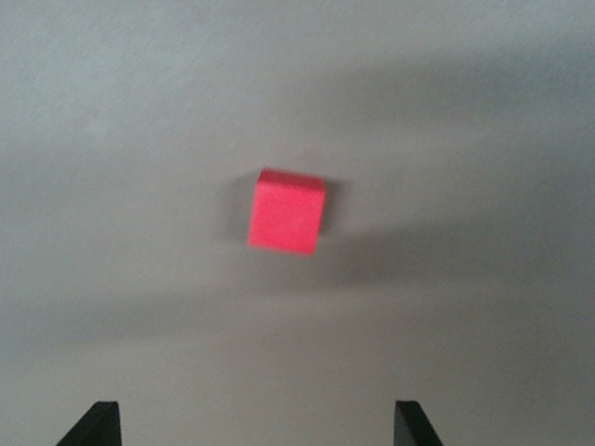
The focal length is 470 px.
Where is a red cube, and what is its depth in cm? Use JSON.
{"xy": [287, 208], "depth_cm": 24.1}
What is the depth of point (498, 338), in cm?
29.2
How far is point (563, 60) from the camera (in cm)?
23.4
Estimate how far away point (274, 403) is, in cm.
31.6
